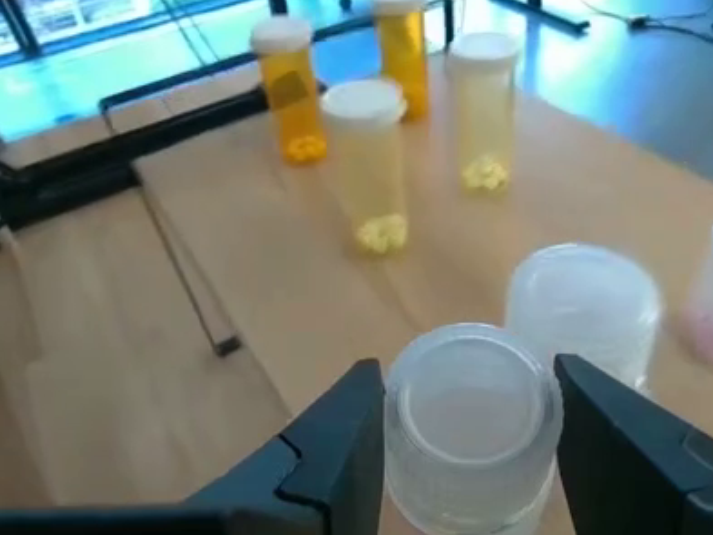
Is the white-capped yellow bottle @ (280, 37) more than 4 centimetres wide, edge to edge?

no

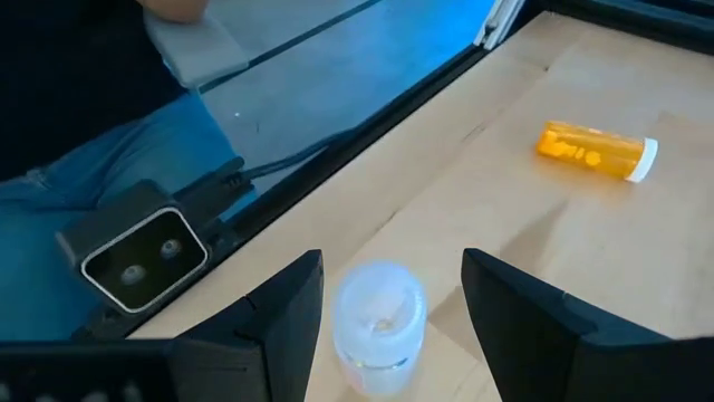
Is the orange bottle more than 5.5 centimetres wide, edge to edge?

no

